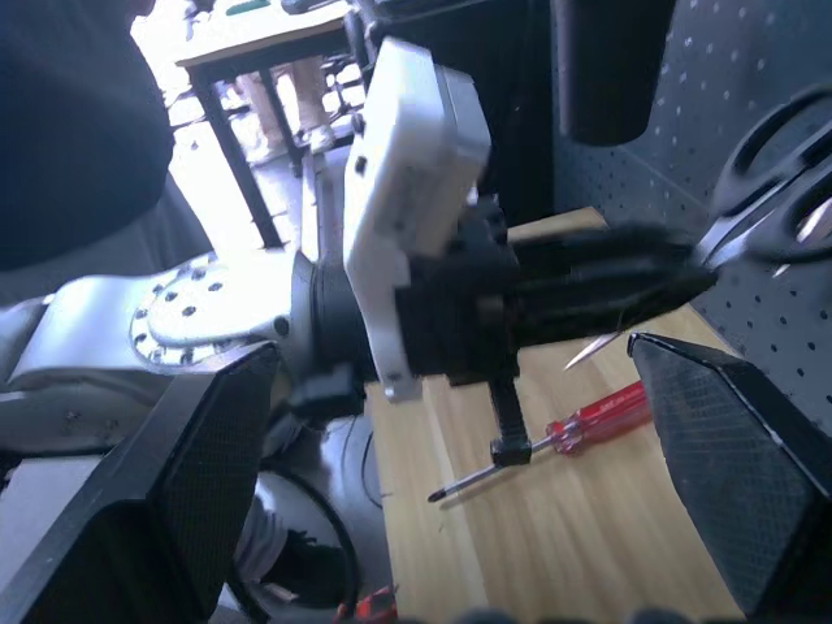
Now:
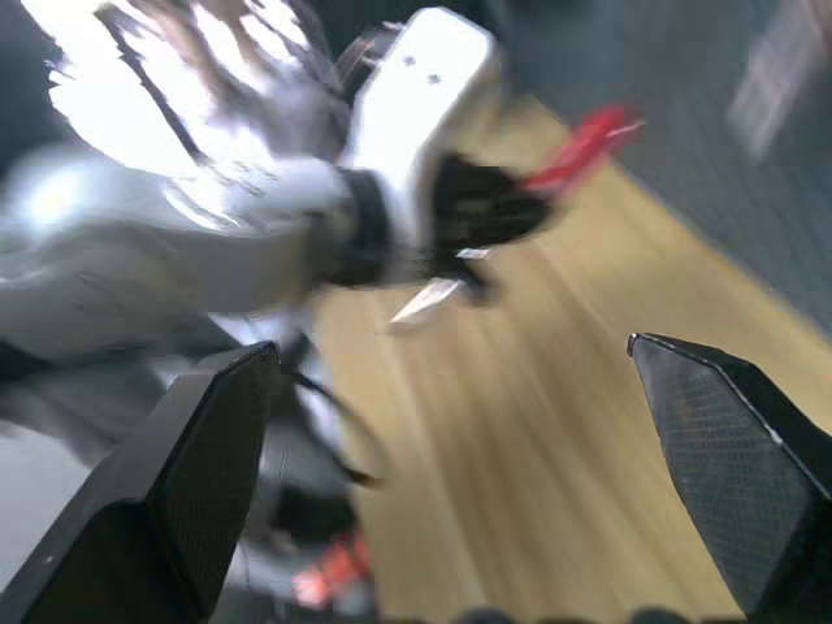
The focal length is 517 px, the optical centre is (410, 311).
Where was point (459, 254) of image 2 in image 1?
moved
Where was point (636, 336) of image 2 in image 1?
on the gripper
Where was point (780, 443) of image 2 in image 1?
on the gripper
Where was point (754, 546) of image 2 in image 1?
on the gripper
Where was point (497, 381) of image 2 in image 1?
hidden
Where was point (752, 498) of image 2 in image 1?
on the gripper
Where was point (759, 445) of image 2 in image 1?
on the gripper
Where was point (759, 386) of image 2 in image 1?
on the gripper
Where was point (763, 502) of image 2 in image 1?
on the gripper
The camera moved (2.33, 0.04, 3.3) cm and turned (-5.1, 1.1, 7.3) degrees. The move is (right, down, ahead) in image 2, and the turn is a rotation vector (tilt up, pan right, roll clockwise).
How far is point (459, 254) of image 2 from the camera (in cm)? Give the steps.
Same point in image 1: it moved, so can't triangulate
Depth by eye ≈ 26.9 cm
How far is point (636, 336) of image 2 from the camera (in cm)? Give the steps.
Same point in image 1: it moves with the camera, so can't triangulate
Depth by eye ≈ 10.8 cm
